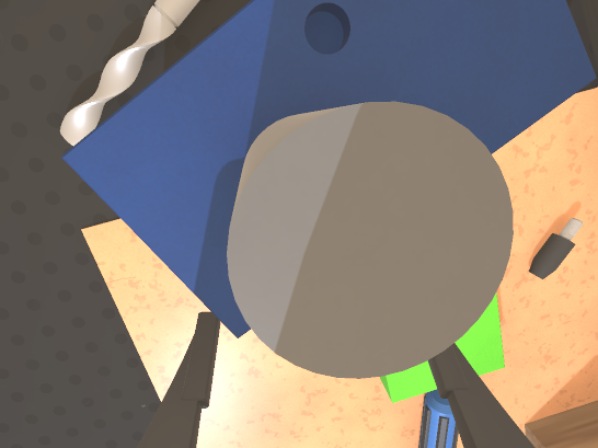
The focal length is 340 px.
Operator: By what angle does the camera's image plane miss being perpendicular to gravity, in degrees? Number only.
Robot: 18
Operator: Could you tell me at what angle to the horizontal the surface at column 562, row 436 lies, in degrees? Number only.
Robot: 90
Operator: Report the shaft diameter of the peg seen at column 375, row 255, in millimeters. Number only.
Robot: 28
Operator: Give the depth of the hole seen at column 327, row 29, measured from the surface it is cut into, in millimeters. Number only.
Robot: 5
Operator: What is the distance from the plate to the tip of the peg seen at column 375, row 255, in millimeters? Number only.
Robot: 44
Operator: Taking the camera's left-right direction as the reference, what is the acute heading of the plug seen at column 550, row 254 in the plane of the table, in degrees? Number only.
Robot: 60
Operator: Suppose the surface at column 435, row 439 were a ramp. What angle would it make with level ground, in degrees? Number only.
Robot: 52
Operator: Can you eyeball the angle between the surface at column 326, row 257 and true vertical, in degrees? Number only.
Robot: 90
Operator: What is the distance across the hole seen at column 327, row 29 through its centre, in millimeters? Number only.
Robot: 9
